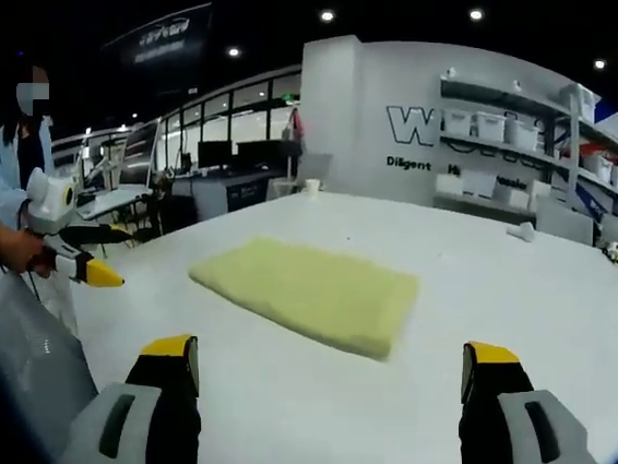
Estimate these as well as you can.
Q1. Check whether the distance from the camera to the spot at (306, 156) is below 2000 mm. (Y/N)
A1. N

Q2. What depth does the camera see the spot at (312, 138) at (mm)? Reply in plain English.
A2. The spot at (312, 138) is at a depth of 2644 mm.

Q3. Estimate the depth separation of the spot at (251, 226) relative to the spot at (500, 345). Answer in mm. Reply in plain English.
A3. The spot at (251, 226) is farther from the camera than the spot at (500, 345) by 478 mm.

